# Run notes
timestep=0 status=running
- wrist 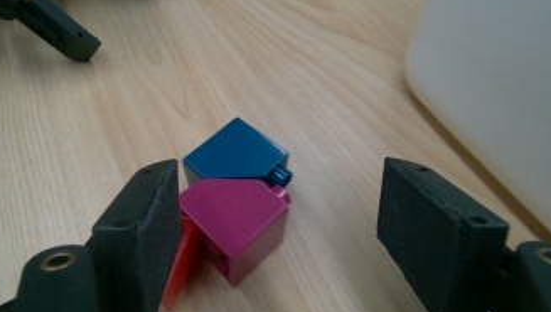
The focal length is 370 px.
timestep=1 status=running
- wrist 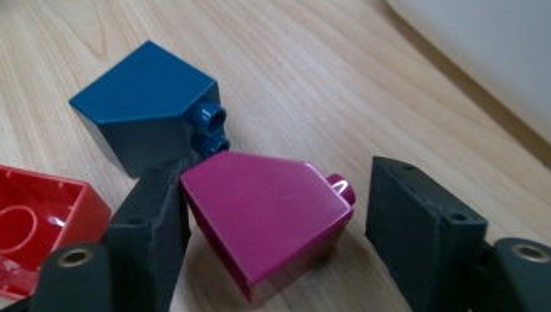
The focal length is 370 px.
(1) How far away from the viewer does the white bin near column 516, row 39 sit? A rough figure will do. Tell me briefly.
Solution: Estimated at 0.12 m.
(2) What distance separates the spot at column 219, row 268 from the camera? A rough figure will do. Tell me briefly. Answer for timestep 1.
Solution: Its depth is about 0.11 m.
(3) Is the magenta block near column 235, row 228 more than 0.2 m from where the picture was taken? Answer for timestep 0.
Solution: no
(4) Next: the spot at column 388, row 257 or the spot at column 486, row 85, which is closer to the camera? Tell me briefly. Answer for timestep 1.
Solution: The spot at column 388, row 257 is closer.
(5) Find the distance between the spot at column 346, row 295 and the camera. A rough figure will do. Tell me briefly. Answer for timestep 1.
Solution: I'd estimate 0.10 m.
